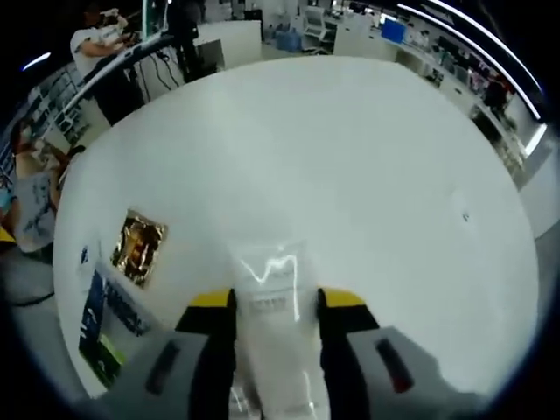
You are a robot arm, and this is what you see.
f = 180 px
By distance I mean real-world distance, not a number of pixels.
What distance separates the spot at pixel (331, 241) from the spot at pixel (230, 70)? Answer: ~392 mm
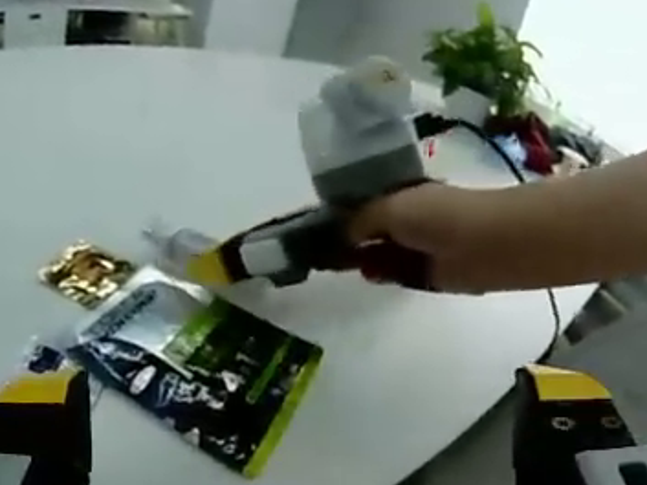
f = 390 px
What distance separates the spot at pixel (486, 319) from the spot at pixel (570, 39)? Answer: ~2342 mm
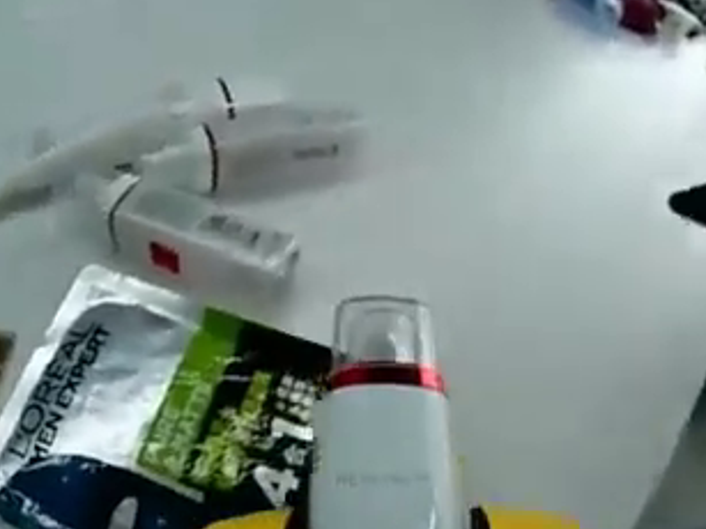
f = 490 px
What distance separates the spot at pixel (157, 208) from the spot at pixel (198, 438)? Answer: ~99 mm
